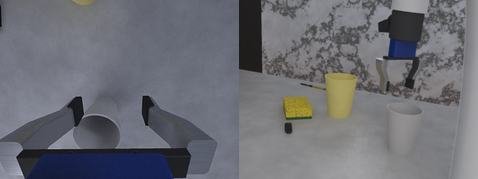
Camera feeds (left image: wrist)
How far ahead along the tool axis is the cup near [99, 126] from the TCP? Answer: 0.084 metres
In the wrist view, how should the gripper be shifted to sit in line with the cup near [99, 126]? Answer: Left: 0.035 metres; down: 0.092 metres
